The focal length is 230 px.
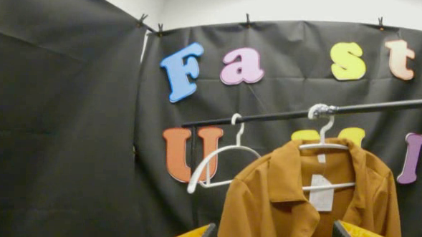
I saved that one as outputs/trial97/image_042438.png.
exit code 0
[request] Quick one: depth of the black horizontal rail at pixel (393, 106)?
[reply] 29.6 centimetres
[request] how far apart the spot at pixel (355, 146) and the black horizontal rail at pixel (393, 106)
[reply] 11.6 centimetres
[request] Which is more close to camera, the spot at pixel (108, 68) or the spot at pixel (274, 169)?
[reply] The spot at pixel (274, 169)
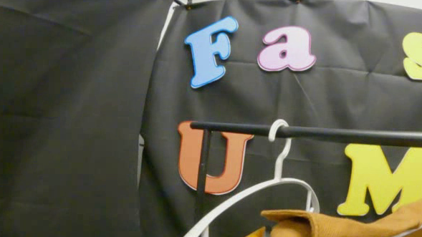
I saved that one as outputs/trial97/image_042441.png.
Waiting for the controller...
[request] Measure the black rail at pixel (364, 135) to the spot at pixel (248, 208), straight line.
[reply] 62.7 centimetres
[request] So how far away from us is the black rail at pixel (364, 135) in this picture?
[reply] 18.6 centimetres
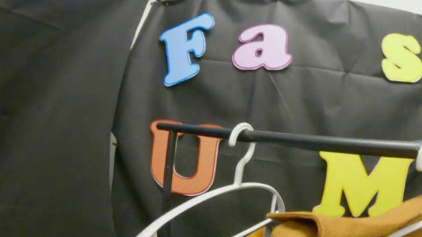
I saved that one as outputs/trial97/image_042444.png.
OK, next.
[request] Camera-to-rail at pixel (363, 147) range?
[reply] 16.5 centimetres
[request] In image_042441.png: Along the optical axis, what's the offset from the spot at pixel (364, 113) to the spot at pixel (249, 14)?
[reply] 27.3 centimetres
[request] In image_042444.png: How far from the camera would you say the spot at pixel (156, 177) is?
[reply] 84.2 centimetres
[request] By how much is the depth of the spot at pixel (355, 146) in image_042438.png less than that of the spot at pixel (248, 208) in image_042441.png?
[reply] 35.6 centimetres
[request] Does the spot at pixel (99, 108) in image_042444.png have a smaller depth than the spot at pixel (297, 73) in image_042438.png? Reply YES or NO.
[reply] YES
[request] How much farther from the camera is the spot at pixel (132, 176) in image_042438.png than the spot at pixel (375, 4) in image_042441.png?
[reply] 42.4 centimetres
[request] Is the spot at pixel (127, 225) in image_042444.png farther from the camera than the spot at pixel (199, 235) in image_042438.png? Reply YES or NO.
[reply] YES
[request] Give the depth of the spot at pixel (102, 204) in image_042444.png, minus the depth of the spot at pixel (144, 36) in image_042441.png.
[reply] -13.0 centimetres
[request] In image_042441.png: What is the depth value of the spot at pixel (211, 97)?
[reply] 86.4 centimetres
